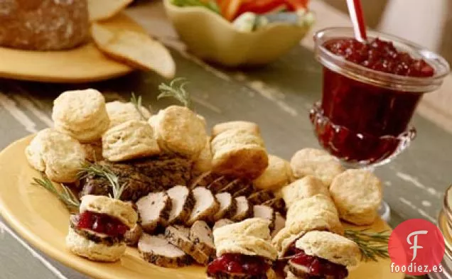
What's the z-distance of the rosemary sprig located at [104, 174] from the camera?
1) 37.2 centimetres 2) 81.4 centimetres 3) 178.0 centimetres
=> 2
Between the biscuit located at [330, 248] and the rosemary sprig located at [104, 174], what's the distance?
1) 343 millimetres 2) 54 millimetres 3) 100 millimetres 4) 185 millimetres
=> 4
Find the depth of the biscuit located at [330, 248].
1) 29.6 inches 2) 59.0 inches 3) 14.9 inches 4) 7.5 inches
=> 1
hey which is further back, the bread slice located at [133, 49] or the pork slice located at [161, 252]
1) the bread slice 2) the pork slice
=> 1
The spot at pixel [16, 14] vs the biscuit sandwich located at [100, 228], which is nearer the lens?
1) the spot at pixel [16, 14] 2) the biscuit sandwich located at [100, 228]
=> 2
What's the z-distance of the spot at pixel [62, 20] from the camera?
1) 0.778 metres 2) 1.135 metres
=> 2
